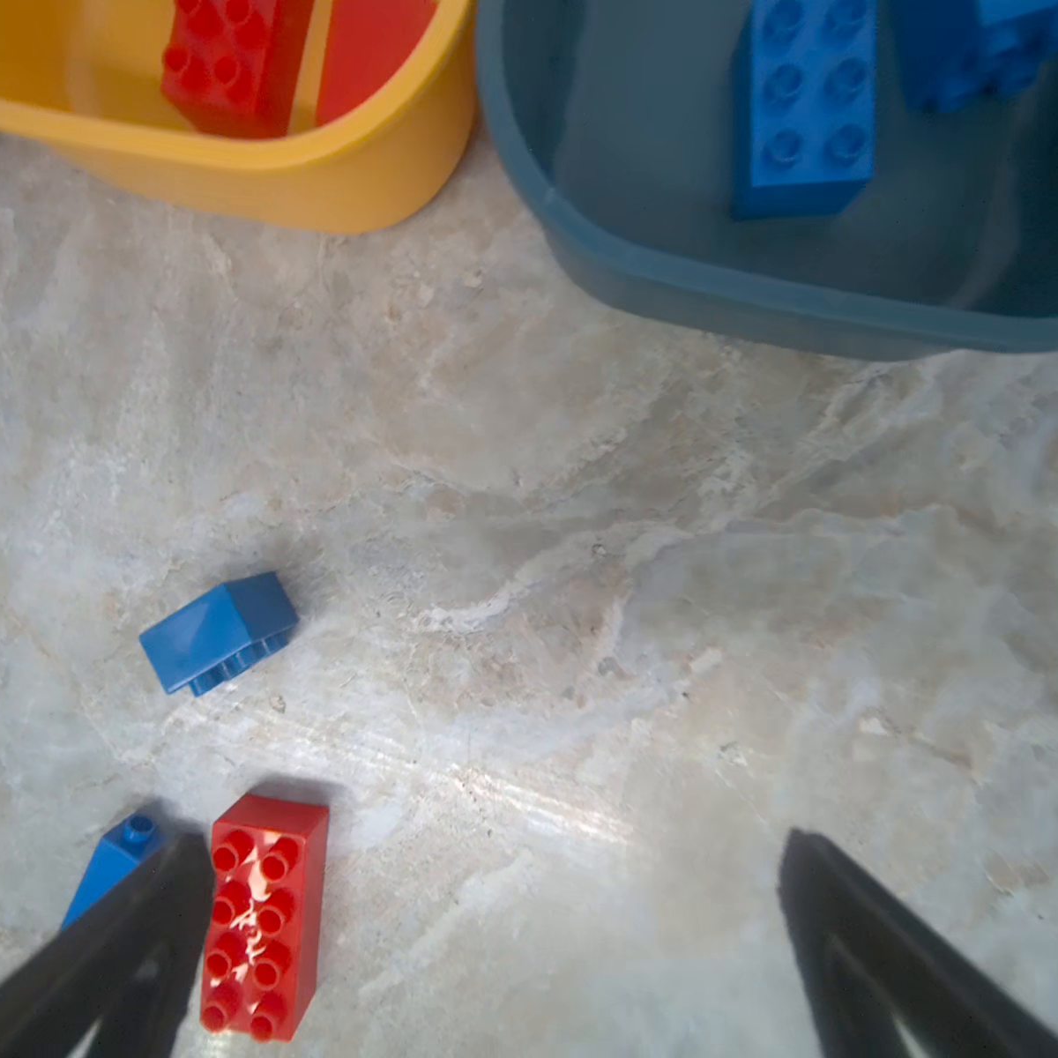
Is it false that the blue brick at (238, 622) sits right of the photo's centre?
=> Yes
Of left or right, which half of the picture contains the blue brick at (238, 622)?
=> Left
